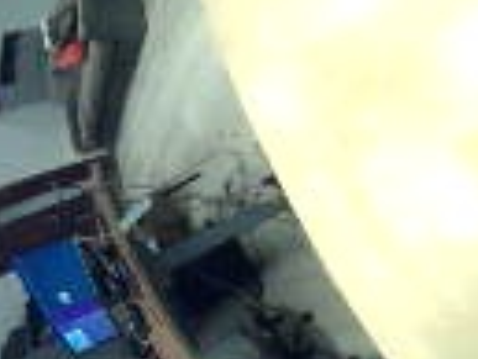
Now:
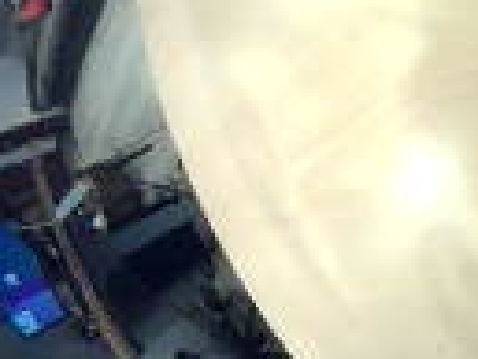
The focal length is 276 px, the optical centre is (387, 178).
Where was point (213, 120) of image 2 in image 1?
[286, 105]
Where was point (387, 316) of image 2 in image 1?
[403, 215]
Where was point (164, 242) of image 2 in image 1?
[214, 258]
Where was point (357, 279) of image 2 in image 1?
[381, 189]
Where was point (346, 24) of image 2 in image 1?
[361, 38]
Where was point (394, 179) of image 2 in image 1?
[395, 116]
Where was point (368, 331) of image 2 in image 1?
[392, 233]
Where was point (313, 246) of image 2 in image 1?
[353, 172]
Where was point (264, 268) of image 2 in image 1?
[321, 201]
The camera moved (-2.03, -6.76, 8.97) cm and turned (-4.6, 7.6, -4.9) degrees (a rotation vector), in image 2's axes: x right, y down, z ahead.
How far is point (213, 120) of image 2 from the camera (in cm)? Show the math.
Same point in image 1: (286, 105)
Lens distortion: too large to triangulate
Depth by eye ≈ 14.9 cm
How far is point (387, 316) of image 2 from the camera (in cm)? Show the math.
Same point in image 1: (403, 215)
Lens distortion: too large to triangulate
Depth by eye ≈ 15.1 cm
